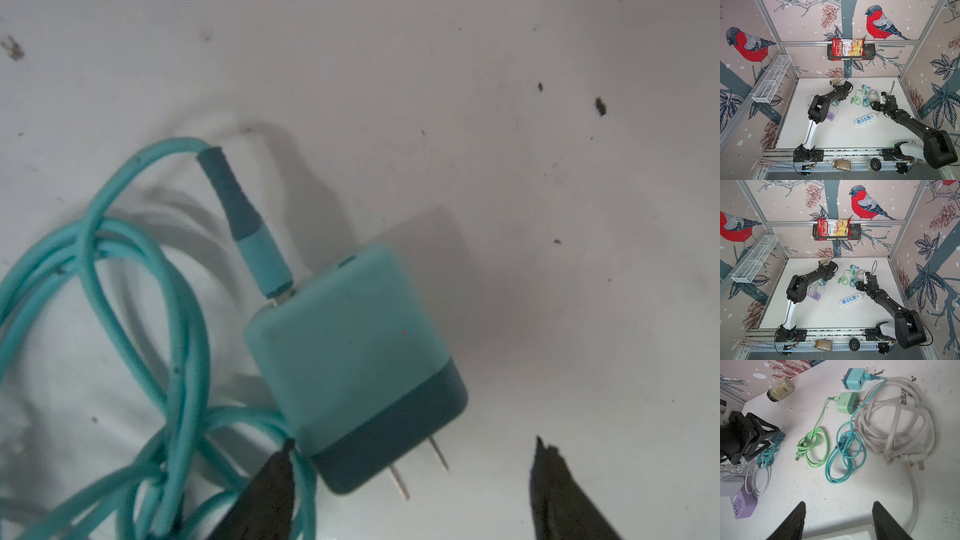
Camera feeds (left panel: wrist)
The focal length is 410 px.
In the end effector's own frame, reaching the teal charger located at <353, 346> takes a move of 13 mm to the left, 20 mm up and 17 mm forward.
